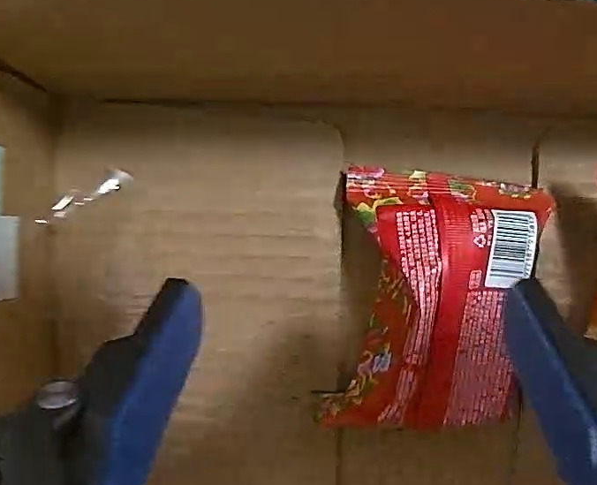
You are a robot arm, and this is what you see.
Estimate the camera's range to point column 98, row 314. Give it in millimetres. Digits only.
232
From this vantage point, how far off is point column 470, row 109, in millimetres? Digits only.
221
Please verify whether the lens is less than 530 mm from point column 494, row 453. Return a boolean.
True
